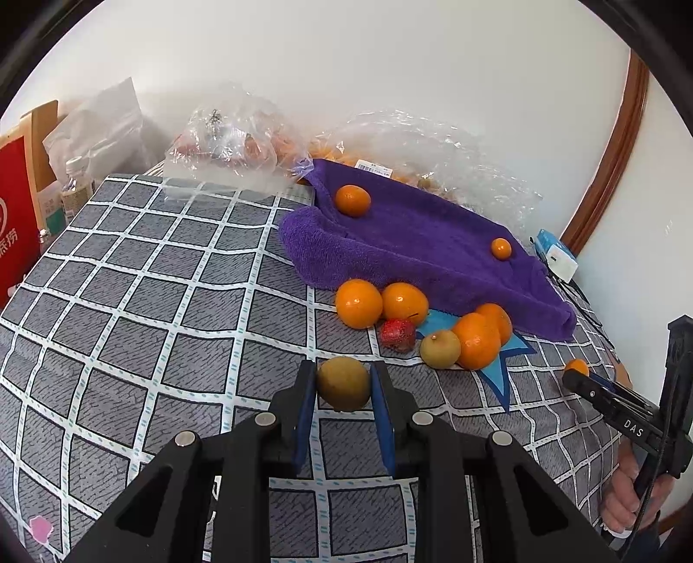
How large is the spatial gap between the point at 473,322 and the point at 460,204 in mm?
300

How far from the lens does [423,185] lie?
0.412m

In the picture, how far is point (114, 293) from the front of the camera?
12.7 cm

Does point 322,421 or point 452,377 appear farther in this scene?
point 452,377

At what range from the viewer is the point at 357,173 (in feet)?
1.063

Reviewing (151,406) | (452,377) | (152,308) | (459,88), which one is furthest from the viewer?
(459,88)

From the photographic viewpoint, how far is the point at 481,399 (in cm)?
16.2

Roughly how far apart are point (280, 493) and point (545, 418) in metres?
0.216

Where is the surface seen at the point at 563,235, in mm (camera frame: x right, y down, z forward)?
(650, -191, 564)

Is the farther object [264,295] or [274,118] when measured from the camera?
[274,118]

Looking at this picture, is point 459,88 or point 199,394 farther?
point 459,88

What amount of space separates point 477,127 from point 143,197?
0.573 meters

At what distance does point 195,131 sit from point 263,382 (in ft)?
0.983

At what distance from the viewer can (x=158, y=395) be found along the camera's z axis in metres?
0.101

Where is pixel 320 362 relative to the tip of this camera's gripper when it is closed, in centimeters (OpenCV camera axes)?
(-1.2, 0.1, 1.9)

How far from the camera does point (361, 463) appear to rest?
11.2 cm

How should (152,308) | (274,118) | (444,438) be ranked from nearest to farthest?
(444,438), (152,308), (274,118)

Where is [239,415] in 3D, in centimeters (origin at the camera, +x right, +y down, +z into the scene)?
(-4.9, 5.5, 11.1)

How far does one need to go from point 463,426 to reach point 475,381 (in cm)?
4.3

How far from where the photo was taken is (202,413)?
10.5cm

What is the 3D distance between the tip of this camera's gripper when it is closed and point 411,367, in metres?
0.058

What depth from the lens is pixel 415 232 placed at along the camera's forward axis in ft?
0.998

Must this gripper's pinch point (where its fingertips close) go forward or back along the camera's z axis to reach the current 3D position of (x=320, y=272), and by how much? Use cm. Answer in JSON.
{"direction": "forward", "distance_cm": 5.4}

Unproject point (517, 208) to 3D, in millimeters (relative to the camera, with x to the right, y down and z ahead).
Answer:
(352, -186, 427)

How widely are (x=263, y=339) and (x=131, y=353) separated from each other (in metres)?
0.079

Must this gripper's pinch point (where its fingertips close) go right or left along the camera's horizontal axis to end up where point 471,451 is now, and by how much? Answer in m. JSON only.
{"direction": "right", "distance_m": 0.039}

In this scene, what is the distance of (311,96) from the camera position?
372 millimetres
